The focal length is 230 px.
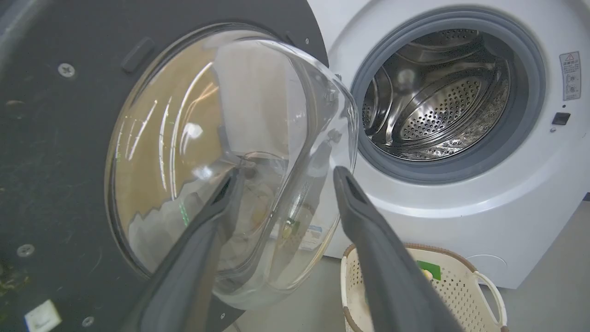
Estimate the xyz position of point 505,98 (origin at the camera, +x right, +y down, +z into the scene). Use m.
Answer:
(0.416, -0.122, 0.421)

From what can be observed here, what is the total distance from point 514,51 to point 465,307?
0.538m

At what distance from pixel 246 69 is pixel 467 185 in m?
0.530

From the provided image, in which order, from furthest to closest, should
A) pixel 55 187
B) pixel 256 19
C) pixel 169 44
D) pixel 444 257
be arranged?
pixel 444 257
pixel 256 19
pixel 169 44
pixel 55 187

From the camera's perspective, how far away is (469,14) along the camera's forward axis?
0.346 meters

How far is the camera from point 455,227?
0.519 m

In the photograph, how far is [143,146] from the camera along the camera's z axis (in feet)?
0.557

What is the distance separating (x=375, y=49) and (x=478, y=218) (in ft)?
1.431

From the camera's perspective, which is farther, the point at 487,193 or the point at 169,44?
the point at 487,193

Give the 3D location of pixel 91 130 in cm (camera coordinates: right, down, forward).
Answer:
(-13.4, -2.0, 14.5)

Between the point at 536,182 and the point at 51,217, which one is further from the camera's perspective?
the point at 536,182

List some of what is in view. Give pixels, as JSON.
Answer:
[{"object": "bowl", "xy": [231, 152]}]

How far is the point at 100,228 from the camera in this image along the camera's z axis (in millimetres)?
161

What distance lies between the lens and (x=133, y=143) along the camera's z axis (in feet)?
0.544

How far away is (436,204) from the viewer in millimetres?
521

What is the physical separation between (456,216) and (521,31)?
0.378 metres

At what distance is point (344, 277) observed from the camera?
18.81 inches

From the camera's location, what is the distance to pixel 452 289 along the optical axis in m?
0.531
